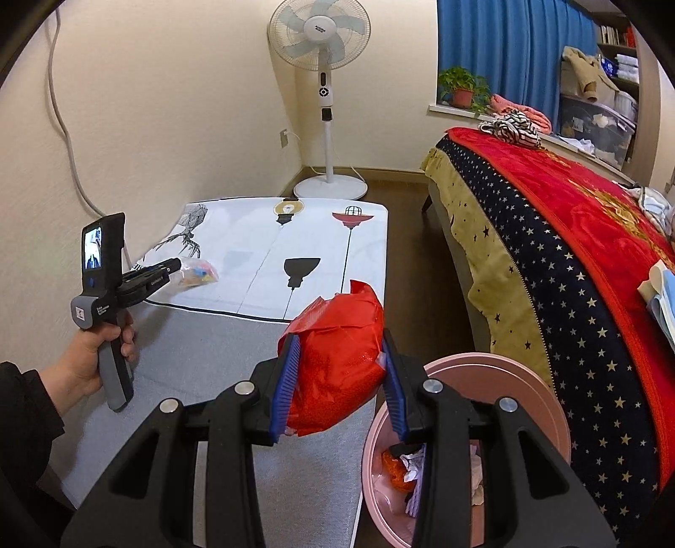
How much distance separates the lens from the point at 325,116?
1.08 m

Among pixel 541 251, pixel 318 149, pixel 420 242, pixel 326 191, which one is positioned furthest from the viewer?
pixel 318 149

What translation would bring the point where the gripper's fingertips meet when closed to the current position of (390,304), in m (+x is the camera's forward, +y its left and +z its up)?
(0.692, -0.167, -0.051)

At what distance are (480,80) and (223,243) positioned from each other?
183.1 centimetres

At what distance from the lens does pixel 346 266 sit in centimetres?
38.0

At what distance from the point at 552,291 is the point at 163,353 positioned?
51.1cm

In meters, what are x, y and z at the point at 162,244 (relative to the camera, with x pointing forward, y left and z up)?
(0.457, 0.373, 0.069)

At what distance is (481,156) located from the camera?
522 mm

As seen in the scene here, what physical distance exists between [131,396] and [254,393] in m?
0.28

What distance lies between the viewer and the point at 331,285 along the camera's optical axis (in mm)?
354

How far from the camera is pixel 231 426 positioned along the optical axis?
6.0 cm

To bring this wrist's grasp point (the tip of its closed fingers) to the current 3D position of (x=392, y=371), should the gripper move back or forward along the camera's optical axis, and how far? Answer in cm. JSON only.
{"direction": "back", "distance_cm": 3.9}

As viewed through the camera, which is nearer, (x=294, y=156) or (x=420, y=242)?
(x=420, y=242)

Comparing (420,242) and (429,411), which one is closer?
(429,411)

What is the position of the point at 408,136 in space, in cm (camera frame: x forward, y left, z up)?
(128.7, -40.2, 79.9)

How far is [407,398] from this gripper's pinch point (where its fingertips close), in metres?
0.06

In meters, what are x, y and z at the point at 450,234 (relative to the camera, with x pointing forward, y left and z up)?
(0.726, -0.341, 0.129)

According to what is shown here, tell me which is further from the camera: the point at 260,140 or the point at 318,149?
the point at 318,149

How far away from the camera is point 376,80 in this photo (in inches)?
42.43

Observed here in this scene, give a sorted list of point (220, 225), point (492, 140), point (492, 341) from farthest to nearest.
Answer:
point (492, 140) > point (220, 225) > point (492, 341)

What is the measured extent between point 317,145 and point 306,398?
152.7 centimetres

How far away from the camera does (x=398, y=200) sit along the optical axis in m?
1.33

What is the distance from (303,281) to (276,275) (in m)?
0.04

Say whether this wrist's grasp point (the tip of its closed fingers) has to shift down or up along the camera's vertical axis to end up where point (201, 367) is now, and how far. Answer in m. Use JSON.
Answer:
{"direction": "down", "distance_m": 0.070}

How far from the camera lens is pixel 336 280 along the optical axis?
359 mm

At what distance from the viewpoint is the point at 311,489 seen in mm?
167

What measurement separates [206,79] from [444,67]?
1605 mm
